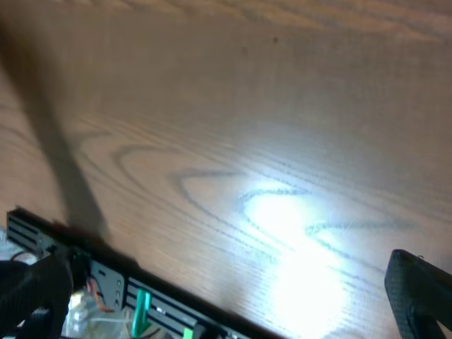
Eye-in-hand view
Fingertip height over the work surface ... 28.9 cm
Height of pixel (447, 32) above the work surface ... 0.0 cm
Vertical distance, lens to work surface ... 36.8 cm
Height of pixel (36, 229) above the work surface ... 2.4 cm
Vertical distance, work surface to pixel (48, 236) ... 2.8 cm
